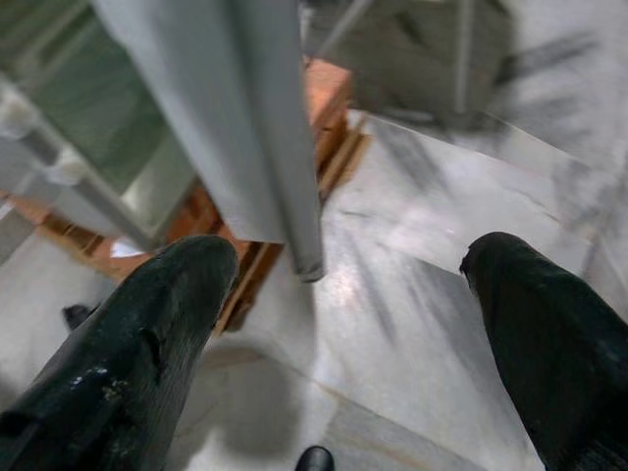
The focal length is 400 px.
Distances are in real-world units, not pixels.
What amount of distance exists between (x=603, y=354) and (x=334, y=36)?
864mm

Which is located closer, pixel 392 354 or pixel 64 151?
pixel 64 151

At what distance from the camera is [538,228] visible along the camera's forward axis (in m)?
0.830

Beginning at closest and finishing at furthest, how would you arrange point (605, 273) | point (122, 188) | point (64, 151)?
1. point (64, 151)
2. point (122, 188)
3. point (605, 273)

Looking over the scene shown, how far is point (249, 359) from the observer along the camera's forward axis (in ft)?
2.420

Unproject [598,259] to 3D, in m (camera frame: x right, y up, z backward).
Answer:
(0.574, -0.057, -0.799)

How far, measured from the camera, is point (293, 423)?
0.693 metres

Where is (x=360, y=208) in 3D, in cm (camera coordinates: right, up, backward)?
(9.8, 5.0, -85.9)

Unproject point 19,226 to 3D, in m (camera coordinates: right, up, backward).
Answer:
(-0.632, 0.012, -0.838)

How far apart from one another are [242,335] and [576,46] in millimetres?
1094

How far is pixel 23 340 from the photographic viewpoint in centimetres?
77.3

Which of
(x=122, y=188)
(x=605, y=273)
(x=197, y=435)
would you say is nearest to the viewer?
(x=122, y=188)

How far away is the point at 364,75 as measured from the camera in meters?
1.011

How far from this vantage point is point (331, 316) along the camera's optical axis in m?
0.766

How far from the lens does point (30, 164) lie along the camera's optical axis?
1.333 ft

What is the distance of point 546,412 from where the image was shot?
7.0 centimetres

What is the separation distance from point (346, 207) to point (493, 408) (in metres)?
0.468

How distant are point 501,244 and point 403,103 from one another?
0.948 meters

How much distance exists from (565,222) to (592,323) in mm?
912

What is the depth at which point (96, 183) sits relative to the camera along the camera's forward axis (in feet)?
1.427

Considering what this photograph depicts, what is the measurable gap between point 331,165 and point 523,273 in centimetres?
78.2

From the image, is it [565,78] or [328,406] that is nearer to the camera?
[328,406]

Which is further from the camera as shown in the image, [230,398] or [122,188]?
[230,398]
